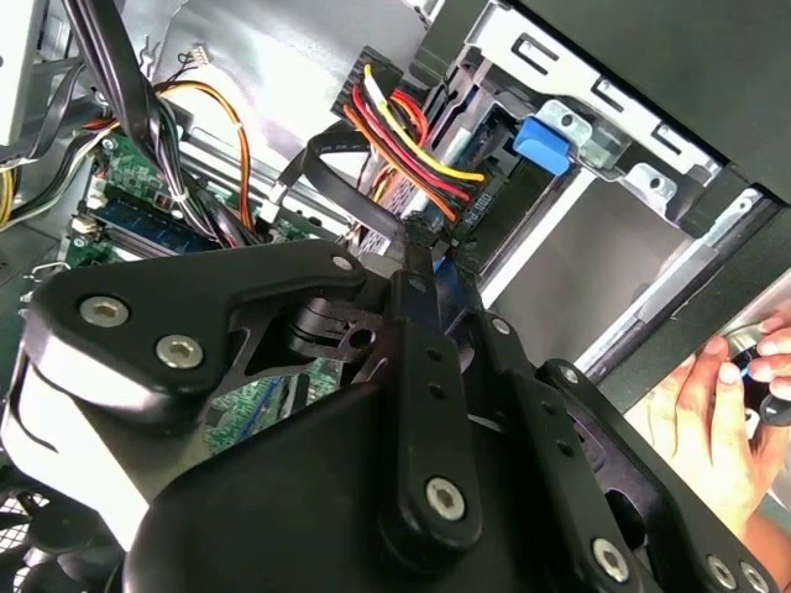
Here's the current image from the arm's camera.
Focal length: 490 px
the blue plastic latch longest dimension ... 0.7 inches
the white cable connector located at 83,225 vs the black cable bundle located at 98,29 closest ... the black cable bundle
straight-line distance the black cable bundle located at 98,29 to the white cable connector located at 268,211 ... 4.5 inches
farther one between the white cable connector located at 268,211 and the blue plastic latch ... the white cable connector
